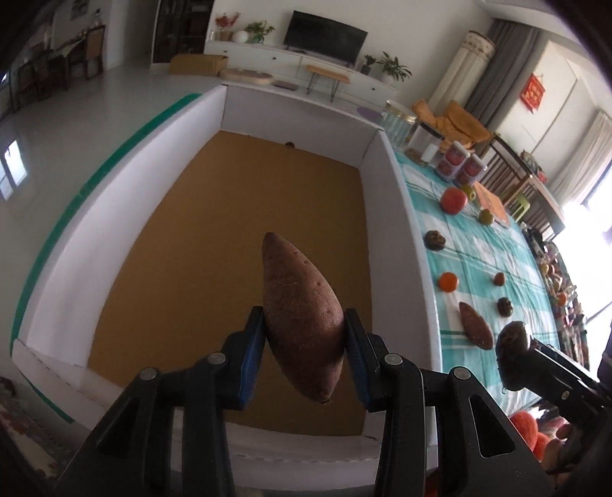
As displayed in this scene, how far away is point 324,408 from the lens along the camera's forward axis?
18.8 cm

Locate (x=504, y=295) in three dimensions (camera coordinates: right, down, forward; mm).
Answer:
(468, 99, 394)

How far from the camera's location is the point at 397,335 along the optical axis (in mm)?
199

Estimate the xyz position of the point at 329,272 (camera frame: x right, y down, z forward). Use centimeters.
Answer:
(3.2, 2.4, 28.1)

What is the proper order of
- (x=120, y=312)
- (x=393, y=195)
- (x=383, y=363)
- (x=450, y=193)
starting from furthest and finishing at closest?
(x=450, y=193)
(x=393, y=195)
(x=120, y=312)
(x=383, y=363)

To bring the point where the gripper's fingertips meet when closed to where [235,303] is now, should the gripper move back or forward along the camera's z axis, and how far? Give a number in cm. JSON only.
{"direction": "forward", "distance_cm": 9.5}

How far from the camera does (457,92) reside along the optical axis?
1801 mm

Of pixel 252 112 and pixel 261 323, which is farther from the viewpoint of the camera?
pixel 252 112

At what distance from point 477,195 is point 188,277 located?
795mm

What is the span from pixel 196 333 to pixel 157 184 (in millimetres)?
180

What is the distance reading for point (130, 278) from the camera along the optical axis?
0.199 m

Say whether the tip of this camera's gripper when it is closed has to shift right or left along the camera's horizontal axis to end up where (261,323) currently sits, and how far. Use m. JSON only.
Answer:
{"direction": "left", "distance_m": 0.019}

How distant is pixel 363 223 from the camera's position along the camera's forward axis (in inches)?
13.76

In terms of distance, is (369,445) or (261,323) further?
(369,445)

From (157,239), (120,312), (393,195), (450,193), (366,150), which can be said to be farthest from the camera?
(450,193)

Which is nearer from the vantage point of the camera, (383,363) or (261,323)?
(383,363)

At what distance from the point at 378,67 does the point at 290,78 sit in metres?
1.055

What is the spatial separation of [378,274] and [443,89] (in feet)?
9.855

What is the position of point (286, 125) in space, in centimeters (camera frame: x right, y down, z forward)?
(-3.0, -23.2, 38.4)

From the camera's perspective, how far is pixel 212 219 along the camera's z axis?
0.273 meters

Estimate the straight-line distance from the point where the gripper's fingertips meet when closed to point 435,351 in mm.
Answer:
113

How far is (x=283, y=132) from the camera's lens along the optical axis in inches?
15.54

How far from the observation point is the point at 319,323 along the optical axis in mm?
97

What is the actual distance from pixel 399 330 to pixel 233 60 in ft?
10.016

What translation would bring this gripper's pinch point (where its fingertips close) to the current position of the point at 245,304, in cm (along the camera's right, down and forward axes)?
(-5.7, 1.7, 9.7)

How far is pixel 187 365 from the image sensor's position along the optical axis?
17.6 centimetres

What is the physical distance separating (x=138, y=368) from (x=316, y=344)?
0.587 feet
